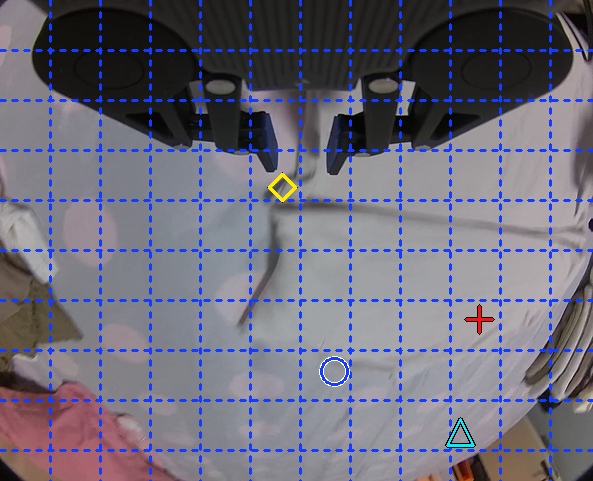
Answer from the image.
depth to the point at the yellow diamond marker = 20cm
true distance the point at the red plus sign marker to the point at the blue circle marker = 21cm
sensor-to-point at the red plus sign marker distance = 30cm
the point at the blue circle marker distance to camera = 31cm
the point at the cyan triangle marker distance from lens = 57cm
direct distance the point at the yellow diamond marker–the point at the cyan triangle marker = 89cm
